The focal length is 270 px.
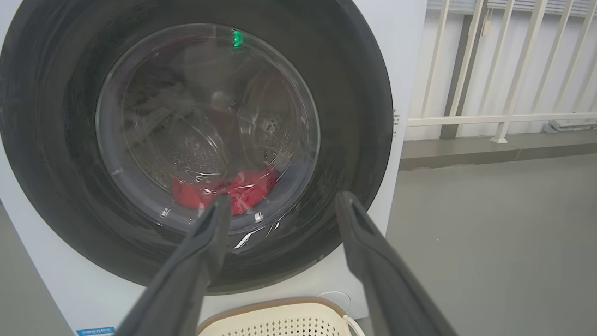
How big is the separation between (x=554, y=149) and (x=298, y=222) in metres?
1.99

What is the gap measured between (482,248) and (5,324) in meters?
1.43

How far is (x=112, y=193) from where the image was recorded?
1.187ft

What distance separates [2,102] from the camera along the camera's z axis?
0.855 ft

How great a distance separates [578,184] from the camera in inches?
51.90

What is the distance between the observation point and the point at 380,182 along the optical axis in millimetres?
405

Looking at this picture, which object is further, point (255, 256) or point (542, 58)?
point (542, 58)

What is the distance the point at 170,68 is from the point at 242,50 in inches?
4.08

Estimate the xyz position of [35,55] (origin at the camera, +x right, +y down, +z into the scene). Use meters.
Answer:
(-0.283, -0.122, 0.262)

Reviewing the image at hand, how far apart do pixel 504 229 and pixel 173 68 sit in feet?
3.93

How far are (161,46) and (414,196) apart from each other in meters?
1.19

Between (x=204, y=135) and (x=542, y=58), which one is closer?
(x=204, y=135)

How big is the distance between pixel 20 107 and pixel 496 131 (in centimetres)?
213.6

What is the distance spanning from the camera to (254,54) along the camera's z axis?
0.36 meters

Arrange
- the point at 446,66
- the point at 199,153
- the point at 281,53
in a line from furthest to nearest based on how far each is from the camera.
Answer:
1. the point at 446,66
2. the point at 199,153
3. the point at 281,53

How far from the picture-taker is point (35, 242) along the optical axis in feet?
1.19

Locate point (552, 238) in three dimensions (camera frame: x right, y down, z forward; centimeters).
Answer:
(90.1, 25.1, 94.5)

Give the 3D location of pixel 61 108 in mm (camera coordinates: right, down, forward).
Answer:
(-284, -72, 296)

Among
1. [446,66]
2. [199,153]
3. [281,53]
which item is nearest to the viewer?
[281,53]

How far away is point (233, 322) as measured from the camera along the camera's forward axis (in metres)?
0.50

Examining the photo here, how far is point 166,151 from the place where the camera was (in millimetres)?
440

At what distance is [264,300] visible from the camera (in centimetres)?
52.2

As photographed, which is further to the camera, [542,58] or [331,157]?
[542,58]
